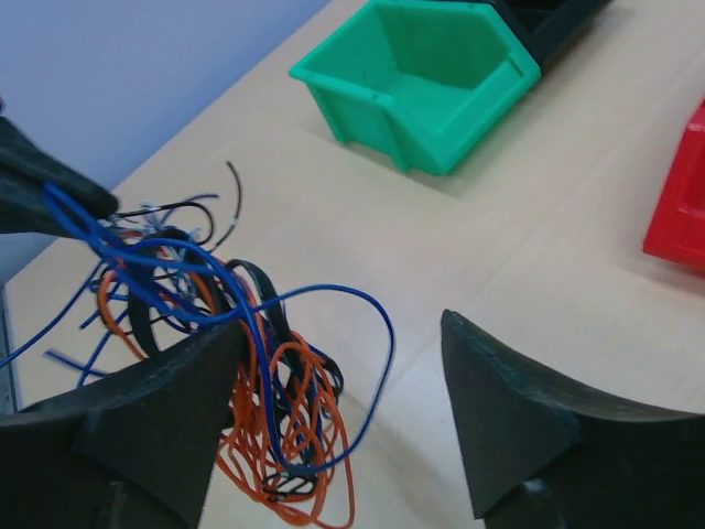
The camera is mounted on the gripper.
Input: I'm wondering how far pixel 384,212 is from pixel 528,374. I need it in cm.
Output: 28.2cm
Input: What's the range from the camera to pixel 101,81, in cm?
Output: 57.0cm
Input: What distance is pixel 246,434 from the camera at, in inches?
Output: 6.2in
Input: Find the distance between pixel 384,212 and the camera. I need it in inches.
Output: 14.3in
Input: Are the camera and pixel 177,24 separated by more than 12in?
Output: Yes
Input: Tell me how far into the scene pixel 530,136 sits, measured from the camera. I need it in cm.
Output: 34.4cm
